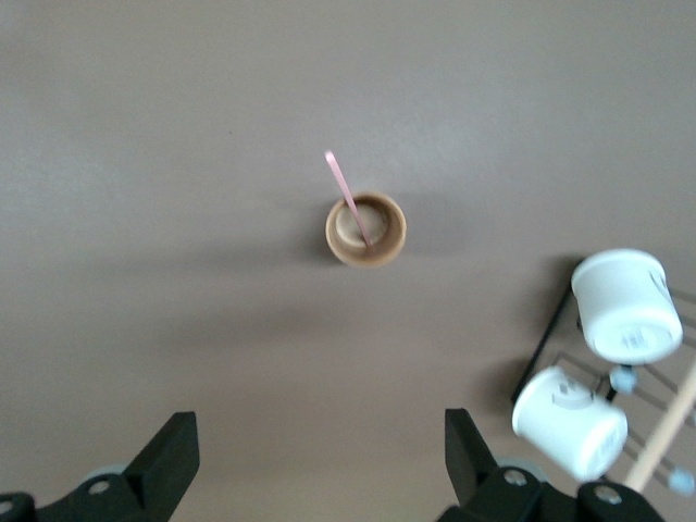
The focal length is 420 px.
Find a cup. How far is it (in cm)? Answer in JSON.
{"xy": [559, 415], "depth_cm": 46.1}
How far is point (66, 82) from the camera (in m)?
0.521
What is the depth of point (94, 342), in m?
0.583
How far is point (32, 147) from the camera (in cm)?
53.5
